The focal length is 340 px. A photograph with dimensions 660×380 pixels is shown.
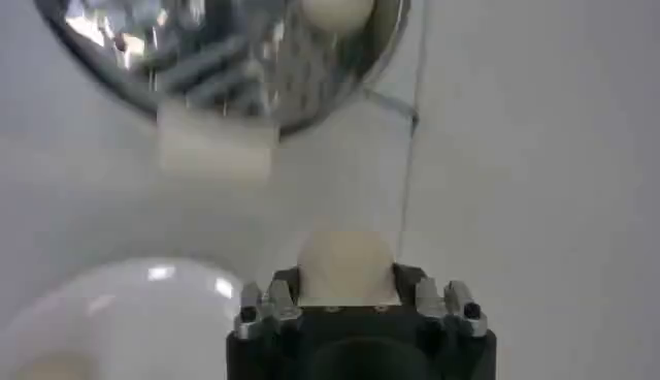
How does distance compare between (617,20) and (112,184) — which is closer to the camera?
(112,184)

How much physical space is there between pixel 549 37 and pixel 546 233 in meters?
0.425

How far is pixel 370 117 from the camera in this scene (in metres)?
0.522

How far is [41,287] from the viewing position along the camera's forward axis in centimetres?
34.3

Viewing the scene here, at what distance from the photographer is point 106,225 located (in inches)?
14.59

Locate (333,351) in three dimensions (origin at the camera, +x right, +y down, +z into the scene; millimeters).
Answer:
(0, 50, 108)

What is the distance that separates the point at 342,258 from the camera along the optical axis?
196 mm

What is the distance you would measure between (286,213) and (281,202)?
16mm

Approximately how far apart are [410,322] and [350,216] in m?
0.370

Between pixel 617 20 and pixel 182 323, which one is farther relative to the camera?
pixel 617 20

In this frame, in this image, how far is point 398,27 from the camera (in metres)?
0.286

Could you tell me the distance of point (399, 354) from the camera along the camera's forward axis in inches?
4.21

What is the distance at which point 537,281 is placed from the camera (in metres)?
0.652

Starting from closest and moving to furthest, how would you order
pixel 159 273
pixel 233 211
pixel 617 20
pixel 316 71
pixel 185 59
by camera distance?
pixel 185 59 < pixel 316 71 < pixel 159 273 < pixel 233 211 < pixel 617 20

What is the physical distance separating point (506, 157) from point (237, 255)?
20.59 inches

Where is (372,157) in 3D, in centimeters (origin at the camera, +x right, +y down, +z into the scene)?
(6.2, -5.7, 51.8)

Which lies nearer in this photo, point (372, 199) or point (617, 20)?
point (372, 199)

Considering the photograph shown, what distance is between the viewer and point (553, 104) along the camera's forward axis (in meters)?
0.710

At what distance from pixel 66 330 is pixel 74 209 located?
0.126 metres

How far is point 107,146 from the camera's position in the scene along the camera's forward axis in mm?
376

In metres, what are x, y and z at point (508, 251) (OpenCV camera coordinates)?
(0.330, 0.105, 0.625)

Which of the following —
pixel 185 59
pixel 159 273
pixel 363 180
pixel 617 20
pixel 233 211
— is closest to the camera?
pixel 185 59

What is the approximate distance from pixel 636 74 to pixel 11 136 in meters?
1.253
